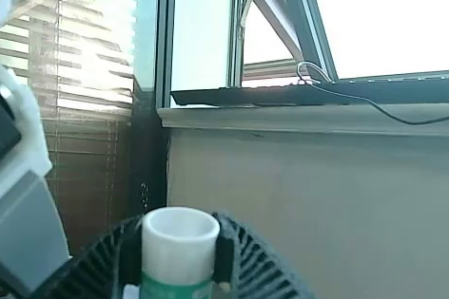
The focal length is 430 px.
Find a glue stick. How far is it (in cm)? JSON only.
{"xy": [177, 297], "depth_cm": 11.1}
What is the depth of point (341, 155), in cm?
45.6
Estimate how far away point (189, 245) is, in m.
0.11
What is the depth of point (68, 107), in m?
0.62
